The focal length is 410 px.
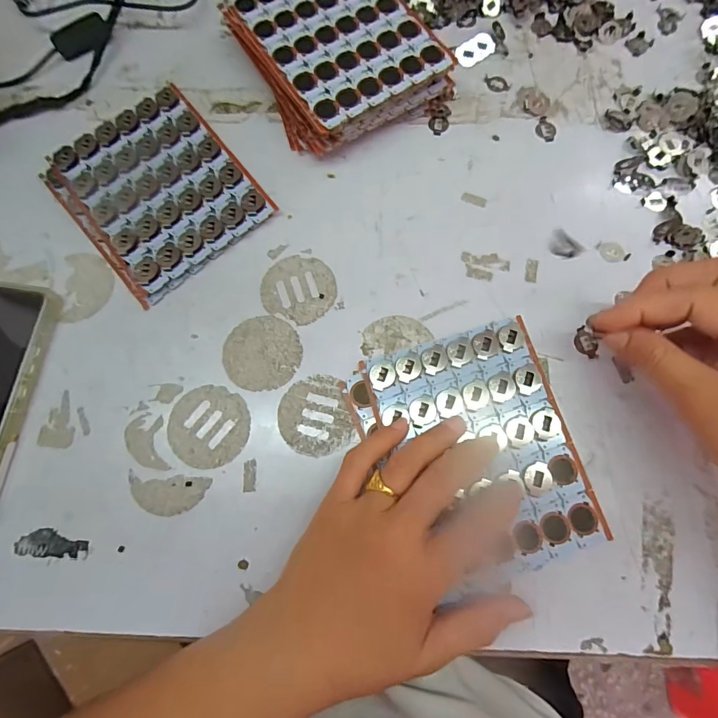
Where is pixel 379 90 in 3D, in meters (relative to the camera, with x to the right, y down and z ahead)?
(0.015, -0.193, 0.295)

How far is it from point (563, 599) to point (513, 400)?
0.395 ft

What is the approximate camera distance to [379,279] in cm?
29.8

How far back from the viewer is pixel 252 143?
334mm

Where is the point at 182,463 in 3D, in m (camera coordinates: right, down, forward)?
(-0.115, 0.069, 0.269)

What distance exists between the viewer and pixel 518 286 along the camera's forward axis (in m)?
0.298

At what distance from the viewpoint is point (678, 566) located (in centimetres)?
24.9

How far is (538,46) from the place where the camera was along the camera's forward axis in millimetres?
357

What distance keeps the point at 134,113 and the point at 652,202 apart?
1.352 ft

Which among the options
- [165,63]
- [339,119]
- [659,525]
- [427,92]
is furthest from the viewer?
[165,63]

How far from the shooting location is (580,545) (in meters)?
0.249

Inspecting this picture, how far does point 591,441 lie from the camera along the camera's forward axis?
268mm

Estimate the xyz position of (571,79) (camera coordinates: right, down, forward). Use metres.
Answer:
(0.180, -0.236, 0.346)

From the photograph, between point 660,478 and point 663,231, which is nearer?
point 660,478

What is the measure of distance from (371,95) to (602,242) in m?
0.200

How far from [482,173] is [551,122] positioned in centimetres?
7.5

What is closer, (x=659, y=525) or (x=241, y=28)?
(x=659, y=525)

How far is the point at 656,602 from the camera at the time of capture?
244mm

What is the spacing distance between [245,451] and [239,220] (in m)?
0.167

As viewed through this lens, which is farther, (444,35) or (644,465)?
(444,35)

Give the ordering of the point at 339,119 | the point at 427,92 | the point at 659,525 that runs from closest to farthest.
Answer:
the point at 659,525
the point at 339,119
the point at 427,92

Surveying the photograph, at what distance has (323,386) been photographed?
281 mm

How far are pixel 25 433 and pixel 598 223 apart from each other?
0.430m
